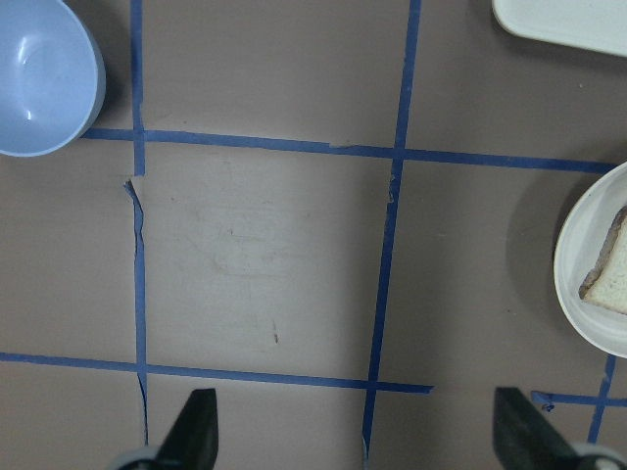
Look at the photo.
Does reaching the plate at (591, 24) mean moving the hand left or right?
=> right
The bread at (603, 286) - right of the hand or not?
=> yes
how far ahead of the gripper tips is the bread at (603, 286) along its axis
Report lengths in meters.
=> Roughly 0.261 m.
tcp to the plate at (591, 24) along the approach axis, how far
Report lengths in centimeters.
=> About 25.6 cm along the axis.
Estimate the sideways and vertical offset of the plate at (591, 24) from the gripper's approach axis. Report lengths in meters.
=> It's 0.223 m right and 0.213 m up.
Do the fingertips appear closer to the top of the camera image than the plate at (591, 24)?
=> No.
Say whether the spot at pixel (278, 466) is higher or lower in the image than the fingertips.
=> The spot at pixel (278, 466) is lower in the image.
